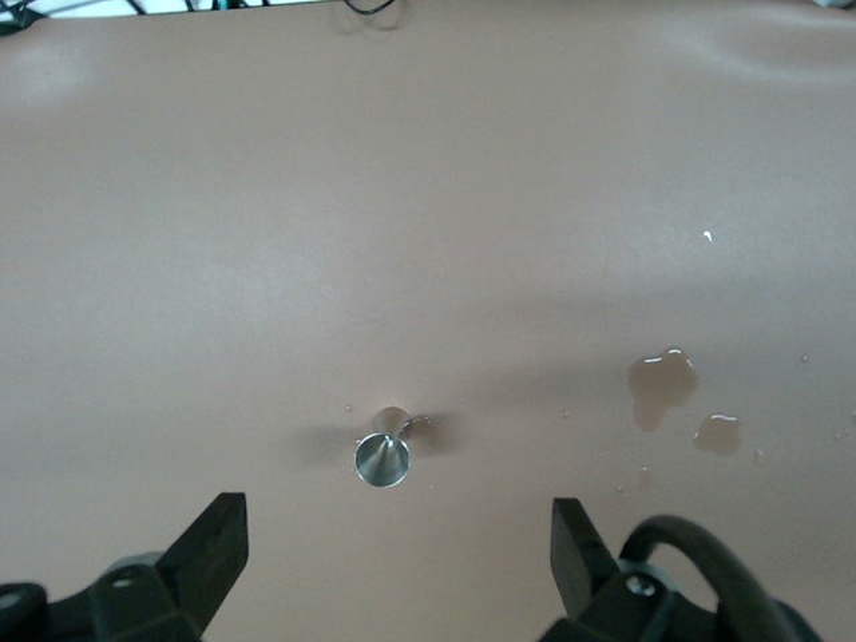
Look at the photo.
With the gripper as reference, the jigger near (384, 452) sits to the left.
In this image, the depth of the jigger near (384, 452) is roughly 455 millimetres.
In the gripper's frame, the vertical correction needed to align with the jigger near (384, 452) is 74 millimetres down.
